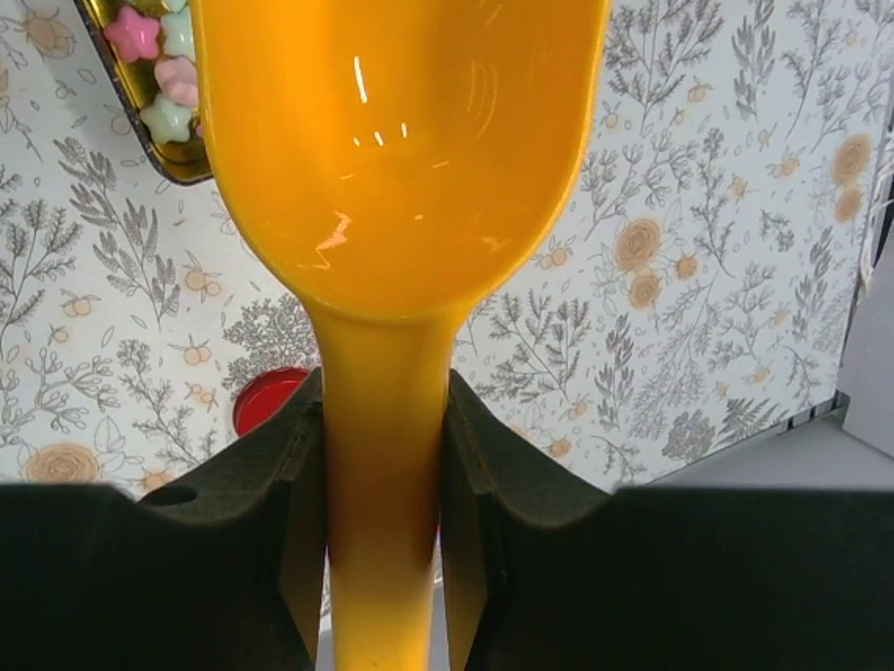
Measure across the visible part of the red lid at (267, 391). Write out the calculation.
True size ≈ 4.9 cm
Endpoints: (234, 425), (290, 369)
Apparent size = √((290 − 234)² + (425 − 369)²) = 79 px
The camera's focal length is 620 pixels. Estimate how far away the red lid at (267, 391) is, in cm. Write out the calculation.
Depth = focal length × true size / apparent size = 620 × 4.9 / 79 = 38.5 cm
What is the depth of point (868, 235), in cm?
52.8
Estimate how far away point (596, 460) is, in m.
0.521
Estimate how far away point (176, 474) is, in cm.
38.9
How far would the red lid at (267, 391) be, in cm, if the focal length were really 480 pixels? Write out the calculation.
Depth = focal length × true size / apparent size = 480 × 4.9 / 79 = 29.8 cm
